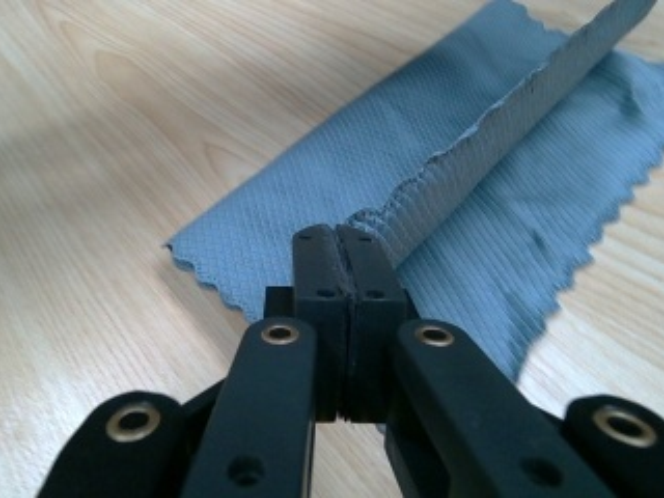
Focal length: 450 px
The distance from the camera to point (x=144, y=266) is 17.2 centimeters.
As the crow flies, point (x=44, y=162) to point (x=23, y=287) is 7.5 centimeters.
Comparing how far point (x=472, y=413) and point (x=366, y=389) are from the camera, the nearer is point (x=472, y=413).
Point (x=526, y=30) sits 26.4 centimeters from the camera.
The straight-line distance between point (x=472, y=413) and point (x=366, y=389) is 2.6 centimeters.
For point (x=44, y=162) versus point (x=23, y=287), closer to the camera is point (x=23, y=287).
